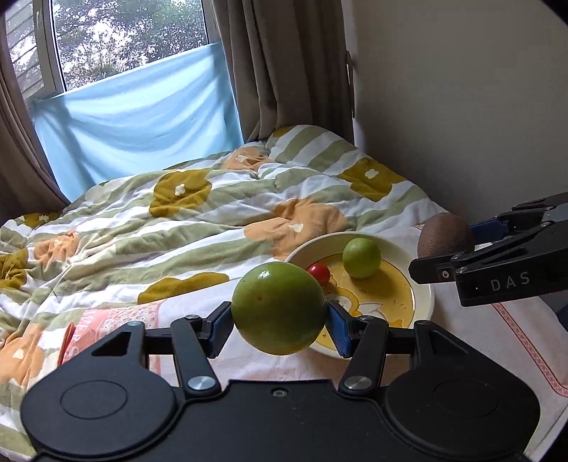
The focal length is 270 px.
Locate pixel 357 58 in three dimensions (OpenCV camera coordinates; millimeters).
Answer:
(390, -944, 1044)

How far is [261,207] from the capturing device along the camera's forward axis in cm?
80.5

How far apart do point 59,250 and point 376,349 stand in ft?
3.566

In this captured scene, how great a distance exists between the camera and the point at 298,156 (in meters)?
1.057

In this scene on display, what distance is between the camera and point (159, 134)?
124.0 centimetres

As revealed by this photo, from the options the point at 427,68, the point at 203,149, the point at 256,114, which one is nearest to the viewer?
the point at 427,68

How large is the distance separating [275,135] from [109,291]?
953 mm

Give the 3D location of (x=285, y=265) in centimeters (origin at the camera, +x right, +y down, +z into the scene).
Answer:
(0.3, 0.9, 13.3)

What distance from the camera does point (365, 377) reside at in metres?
0.064

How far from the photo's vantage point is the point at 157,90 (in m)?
1.096

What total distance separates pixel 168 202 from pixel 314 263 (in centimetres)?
70.3

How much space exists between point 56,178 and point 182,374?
1.670 m

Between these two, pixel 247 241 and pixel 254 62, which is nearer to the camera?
pixel 247 241

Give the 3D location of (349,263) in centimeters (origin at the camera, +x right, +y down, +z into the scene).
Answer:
(8.9, 2.2, 33.2)

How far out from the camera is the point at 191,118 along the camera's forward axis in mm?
1257

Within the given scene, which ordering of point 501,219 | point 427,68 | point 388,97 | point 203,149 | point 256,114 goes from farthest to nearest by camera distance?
point 203,149 → point 256,114 → point 388,97 → point 427,68 → point 501,219

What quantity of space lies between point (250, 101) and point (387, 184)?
0.749 m

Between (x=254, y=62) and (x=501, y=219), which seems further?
(x=254, y=62)

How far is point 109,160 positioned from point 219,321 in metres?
1.524

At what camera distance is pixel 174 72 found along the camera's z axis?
1067mm

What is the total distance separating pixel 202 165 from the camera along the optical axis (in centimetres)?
113.4

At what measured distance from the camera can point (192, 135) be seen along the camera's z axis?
1310 mm

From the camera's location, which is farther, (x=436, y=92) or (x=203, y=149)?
(x=203, y=149)
